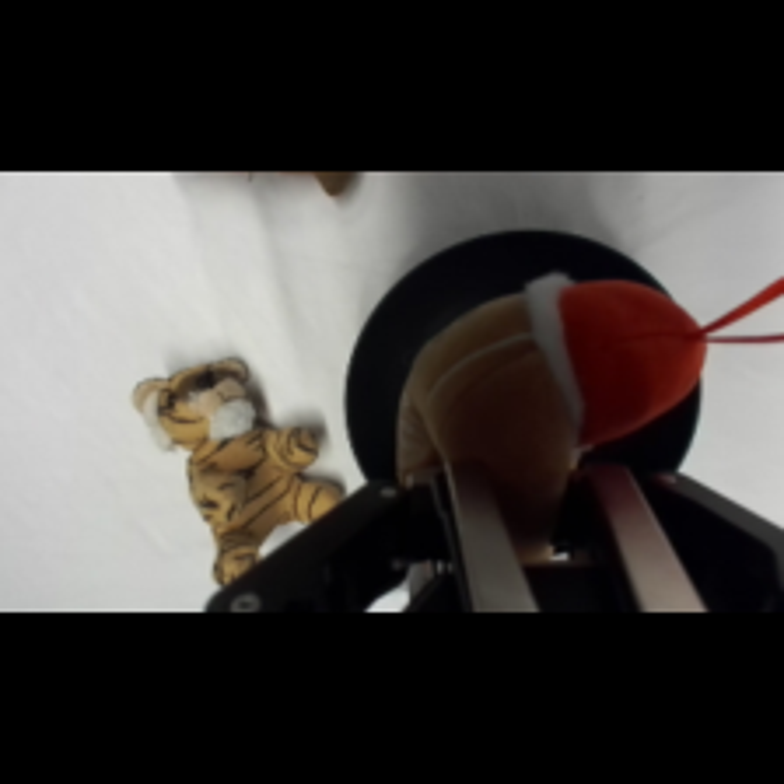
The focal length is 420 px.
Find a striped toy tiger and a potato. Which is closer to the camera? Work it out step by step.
Striped toy tiger: at (236, 456), depth ≈ 27.0 cm
Potato: at (509, 393), depth ≈ 11.3 cm
Depths: 11.3 < 27.0
Closer to the camera: potato
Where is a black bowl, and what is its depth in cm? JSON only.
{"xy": [393, 351], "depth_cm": 24.1}
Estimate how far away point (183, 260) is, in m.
0.273
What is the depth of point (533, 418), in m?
0.113
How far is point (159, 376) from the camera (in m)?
0.299
